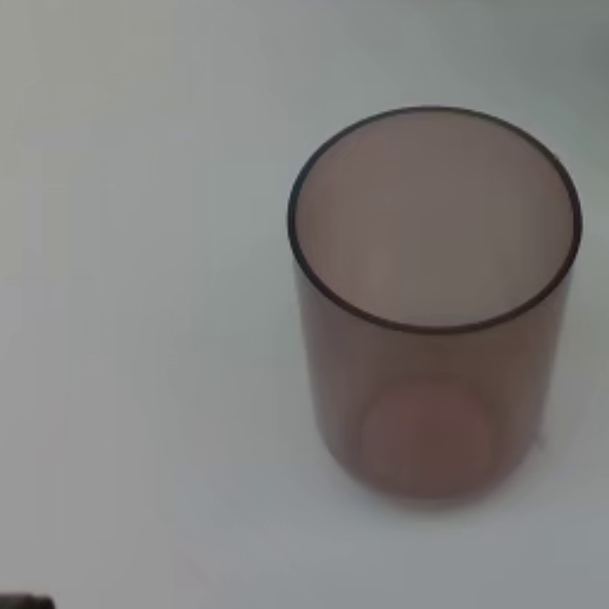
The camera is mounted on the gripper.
gripper aperture needed for the translucent purple-brown cup at x=434, y=300? (in centimeters)
Answer:
7.0 cm
